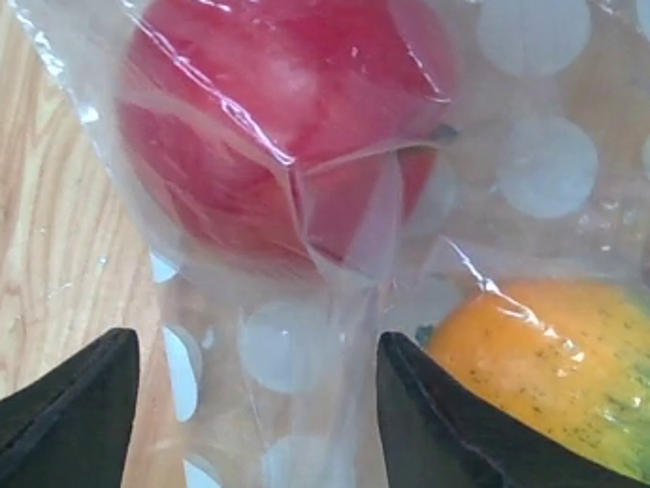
What's the depth of the point at x=364, y=370 in this frame?
Answer: ~22.3 cm.
How far into the scene is the point at x=434, y=6, counting from the camera?
Answer: ~21.6 cm.
depth of the point at x=449, y=477
Answer: ~8.8 cm.
